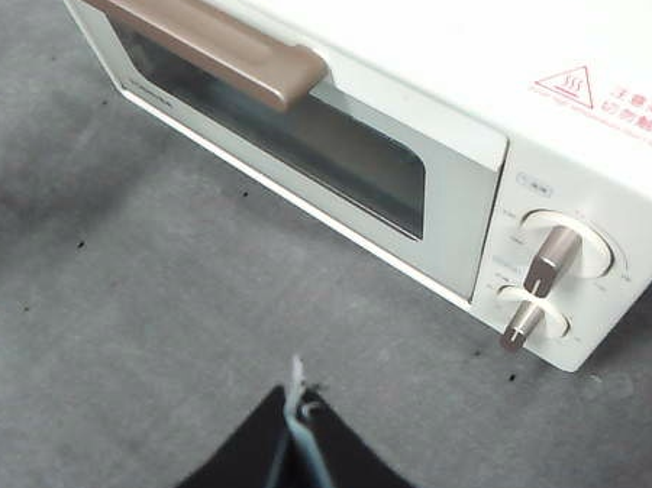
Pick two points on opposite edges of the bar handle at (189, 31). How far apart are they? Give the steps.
True span ≈ 2.3 cm
Edge pixels: (178, 54), (204, 4)
Span in pixels = √((204 - 178)² + (54 - 4)²) = 56 px
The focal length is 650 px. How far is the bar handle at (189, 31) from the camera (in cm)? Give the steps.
Depth = focal length × true span / span in pixels = 650 × 2.3 / 56 = 26.7 cm
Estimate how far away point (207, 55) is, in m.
0.265
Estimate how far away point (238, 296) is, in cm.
42.8
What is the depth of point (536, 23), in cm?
23.3
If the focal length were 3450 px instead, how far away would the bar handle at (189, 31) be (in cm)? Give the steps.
Depth = focal length × true span / span in pixels = 3450 × 2.3 / 56 = 141.7 cm
